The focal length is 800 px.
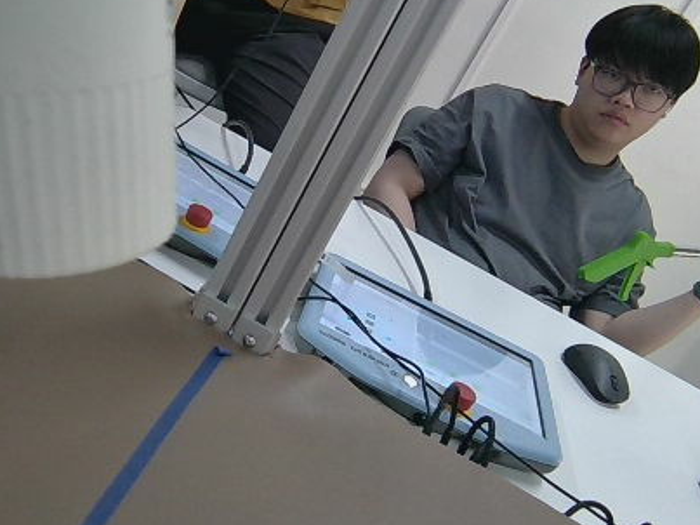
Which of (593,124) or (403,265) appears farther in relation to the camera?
(593,124)

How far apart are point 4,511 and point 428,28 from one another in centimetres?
35.4

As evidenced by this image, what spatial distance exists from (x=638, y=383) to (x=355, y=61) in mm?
868

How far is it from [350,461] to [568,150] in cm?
112.3

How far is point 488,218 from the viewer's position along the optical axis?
1.484 metres

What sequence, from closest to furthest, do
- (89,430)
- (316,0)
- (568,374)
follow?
(89,430), (568,374), (316,0)

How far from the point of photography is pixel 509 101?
5.039ft

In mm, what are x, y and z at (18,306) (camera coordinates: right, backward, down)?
(-213, -501, 29)

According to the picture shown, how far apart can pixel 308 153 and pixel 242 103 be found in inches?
39.11

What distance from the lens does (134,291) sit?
579 mm

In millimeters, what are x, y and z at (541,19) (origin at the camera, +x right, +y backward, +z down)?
(536, -2302, -684)

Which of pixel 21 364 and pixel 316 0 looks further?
pixel 316 0

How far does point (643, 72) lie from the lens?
138.7 cm

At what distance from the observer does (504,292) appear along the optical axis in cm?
125.4

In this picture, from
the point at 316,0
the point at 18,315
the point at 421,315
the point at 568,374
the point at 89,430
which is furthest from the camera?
the point at 316,0

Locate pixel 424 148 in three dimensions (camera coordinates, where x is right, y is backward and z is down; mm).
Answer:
(139, -1523, -214)

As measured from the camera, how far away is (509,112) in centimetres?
151.9

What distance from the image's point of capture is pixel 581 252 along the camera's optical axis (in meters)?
1.528

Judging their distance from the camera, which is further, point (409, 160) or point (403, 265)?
point (409, 160)

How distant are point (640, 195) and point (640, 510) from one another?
2.789 ft

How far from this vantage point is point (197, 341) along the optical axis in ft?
1.849

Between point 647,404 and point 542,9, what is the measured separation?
146.0cm

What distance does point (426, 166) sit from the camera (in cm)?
151.6
